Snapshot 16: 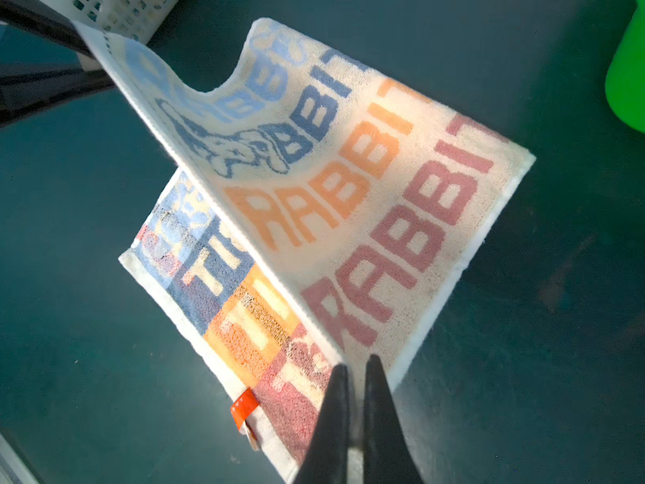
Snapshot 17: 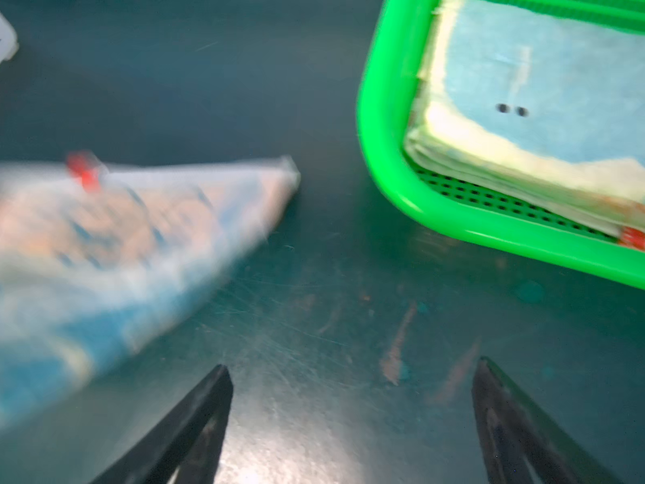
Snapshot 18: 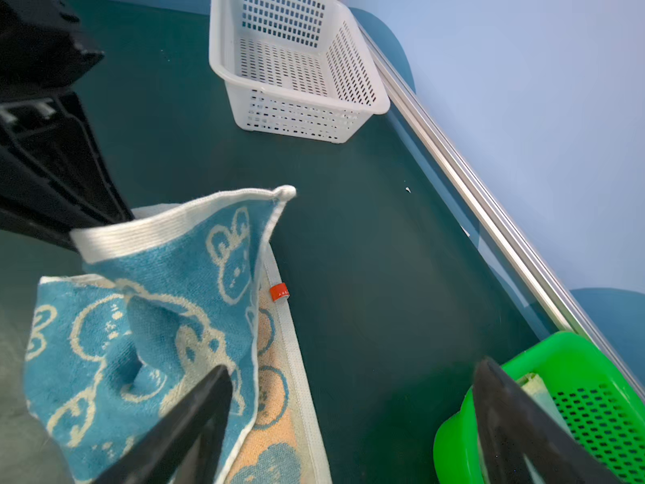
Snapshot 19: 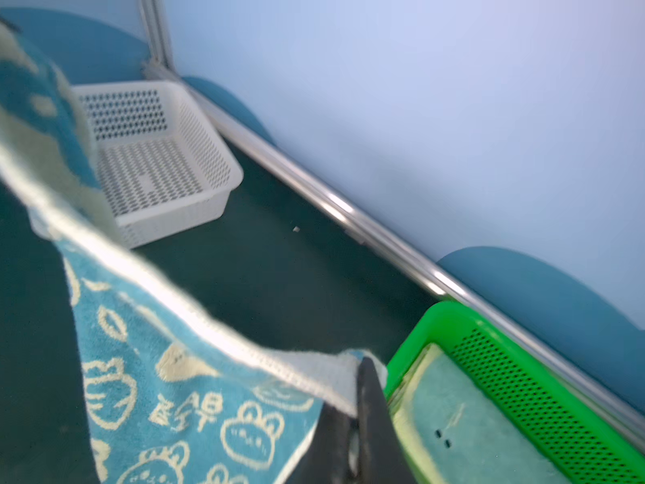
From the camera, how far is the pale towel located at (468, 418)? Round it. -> 37 cm
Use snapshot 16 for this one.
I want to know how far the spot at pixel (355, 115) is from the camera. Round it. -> 21 cm
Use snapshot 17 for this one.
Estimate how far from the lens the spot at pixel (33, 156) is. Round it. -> 27 cm
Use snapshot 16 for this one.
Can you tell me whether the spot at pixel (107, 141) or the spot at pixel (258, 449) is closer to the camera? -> the spot at pixel (258, 449)
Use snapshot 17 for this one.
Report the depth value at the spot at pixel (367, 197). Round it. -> 23 cm
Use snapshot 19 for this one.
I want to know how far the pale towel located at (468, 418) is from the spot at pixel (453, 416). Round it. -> 2 cm
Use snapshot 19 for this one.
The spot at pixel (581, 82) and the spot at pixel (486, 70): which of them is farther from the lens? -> the spot at pixel (486, 70)
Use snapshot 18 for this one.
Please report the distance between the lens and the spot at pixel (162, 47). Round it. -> 49 cm
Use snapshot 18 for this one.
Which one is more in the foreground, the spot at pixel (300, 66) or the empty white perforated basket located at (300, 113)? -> the empty white perforated basket located at (300, 113)
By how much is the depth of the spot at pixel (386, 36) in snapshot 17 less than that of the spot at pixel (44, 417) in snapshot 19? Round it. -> 20 cm
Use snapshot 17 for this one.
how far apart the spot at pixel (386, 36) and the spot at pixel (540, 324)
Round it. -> 22 cm
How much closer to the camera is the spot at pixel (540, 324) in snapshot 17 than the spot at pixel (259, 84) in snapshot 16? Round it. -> 4 cm
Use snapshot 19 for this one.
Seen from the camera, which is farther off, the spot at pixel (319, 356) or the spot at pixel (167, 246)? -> the spot at pixel (167, 246)
